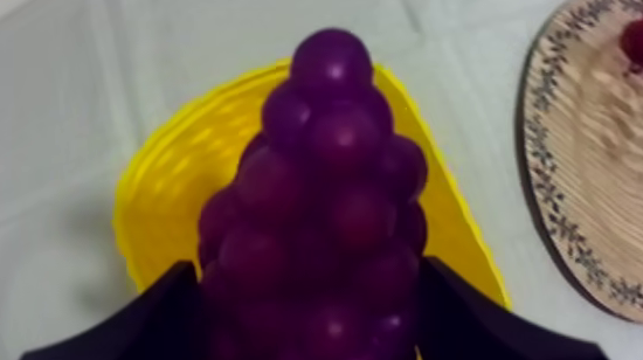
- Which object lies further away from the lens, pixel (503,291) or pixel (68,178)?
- pixel (68,178)
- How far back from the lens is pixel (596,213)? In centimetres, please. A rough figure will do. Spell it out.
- thirty-four centimetres
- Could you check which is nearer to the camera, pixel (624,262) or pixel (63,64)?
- pixel (624,262)
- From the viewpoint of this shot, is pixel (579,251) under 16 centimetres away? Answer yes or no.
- no
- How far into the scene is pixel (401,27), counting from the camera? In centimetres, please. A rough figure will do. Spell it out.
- thirty-seven centimetres
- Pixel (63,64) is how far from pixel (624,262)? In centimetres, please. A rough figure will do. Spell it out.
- fifty-six centimetres
